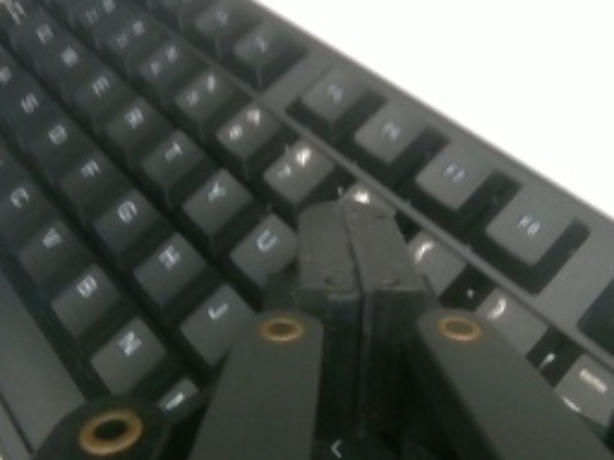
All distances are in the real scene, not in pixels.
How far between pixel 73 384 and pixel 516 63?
14.9cm

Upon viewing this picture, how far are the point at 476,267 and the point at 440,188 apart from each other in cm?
1.9

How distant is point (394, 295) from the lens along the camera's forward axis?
0.075m

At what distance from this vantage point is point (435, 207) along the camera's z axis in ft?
0.381

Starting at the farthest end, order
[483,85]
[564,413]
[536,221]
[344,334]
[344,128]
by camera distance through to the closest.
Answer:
[483,85] > [344,128] > [536,221] > [344,334] > [564,413]

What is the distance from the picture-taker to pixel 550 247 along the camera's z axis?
10.7 cm

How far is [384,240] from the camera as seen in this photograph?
87 mm

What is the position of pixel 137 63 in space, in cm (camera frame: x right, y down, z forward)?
(-5.1, -5.0, 15.3)

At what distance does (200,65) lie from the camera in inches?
5.82

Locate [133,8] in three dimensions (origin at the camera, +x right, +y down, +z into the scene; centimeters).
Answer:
(-5.8, -7.4, 16.8)

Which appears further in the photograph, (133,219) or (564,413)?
(133,219)

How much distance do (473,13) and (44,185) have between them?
0.144 metres

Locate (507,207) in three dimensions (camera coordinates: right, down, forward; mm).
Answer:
(43, -5, 112)

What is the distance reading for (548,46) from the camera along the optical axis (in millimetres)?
158

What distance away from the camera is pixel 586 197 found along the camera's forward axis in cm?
13.5

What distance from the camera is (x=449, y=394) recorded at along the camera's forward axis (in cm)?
6.0

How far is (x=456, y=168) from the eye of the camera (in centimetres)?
11.8

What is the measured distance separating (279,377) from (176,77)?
0.362ft

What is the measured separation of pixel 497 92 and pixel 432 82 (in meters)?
0.019

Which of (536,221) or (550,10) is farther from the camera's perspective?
(550,10)

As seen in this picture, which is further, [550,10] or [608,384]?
[550,10]

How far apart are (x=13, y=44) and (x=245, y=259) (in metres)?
0.121

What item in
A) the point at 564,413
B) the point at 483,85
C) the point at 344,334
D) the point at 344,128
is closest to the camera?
the point at 564,413
